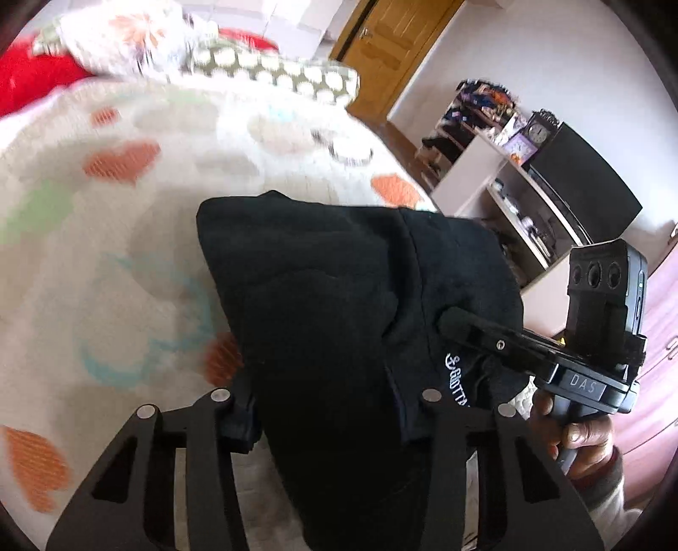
How far is the point at (465,175) away from the bed at pixel (106,263), in mm? Return JSON. Answer: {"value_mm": 1699}
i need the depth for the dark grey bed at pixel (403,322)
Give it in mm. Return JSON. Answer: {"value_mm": null}
Which has the larger depth value, the point at (549,262) or the point at (133,119)? Return JSON. Answer: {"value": "point at (549,262)"}
Checking: how far is the point at (399,59) from my camera right now, in mm? Return JSON. Answer: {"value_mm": 2021}
